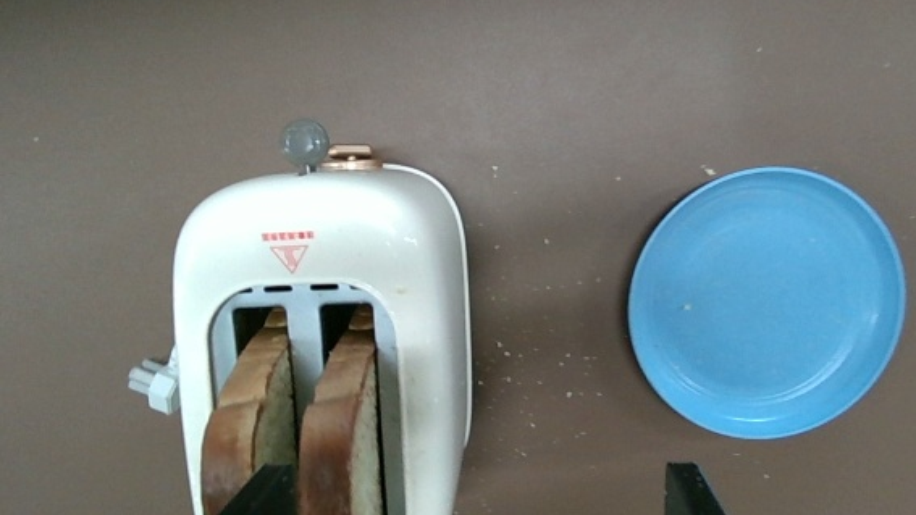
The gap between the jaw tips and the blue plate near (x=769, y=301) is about 35.7 centimeters.
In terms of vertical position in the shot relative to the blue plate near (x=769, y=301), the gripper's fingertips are further down.
